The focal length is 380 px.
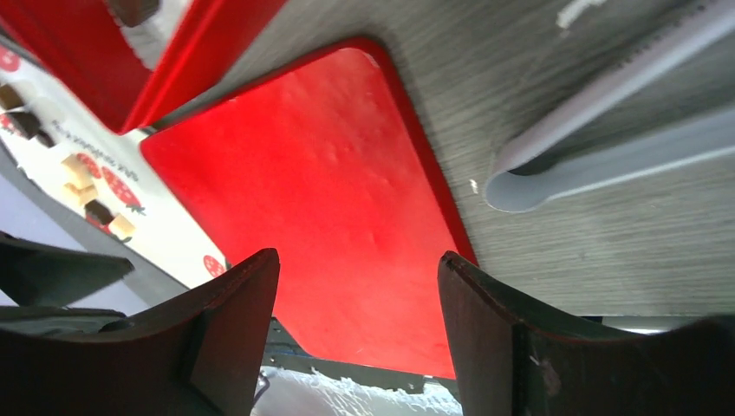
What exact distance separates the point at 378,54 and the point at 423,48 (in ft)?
0.061

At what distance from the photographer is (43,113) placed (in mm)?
368

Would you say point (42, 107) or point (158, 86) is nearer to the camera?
point (158, 86)

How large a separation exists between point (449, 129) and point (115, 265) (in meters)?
0.278

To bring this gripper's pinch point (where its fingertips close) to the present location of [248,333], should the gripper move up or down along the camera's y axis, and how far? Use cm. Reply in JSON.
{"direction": "down", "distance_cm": 1.9}

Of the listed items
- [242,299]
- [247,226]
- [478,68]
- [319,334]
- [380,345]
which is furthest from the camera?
[319,334]

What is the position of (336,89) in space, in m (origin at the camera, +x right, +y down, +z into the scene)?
(-0.012, -0.055, 0.168)

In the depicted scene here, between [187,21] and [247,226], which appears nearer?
[187,21]

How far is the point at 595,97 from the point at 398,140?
0.078 metres

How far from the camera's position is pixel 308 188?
21.8 centimetres

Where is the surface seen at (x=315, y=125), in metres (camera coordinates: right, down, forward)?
(-0.024, -0.044, 0.186)

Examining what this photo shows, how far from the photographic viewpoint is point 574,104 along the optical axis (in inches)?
5.37

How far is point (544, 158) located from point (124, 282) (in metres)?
0.779

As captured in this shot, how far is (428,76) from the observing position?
0.158m

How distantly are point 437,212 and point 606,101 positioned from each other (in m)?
0.087

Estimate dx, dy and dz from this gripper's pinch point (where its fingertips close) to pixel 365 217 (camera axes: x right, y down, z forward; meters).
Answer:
(0.004, -0.016, 0.065)

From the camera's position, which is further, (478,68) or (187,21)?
(478,68)

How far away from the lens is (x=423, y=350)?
0.281m

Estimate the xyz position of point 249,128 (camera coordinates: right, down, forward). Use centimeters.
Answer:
(-6.3, -4.7, 20.7)

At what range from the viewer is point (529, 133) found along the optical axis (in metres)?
0.152

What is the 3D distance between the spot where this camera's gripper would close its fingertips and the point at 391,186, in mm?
55

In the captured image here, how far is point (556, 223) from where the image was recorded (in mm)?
174

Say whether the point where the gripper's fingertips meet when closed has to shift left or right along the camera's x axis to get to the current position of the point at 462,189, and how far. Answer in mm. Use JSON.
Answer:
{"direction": "right", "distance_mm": 53}

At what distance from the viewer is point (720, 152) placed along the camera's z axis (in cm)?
12.3

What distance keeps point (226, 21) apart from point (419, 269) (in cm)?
15.9

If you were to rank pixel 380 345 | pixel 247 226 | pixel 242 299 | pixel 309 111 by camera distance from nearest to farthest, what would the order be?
pixel 242 299 → pixel 309 111 → pixel 247 226 → pixel 380 345

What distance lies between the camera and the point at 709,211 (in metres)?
0.139
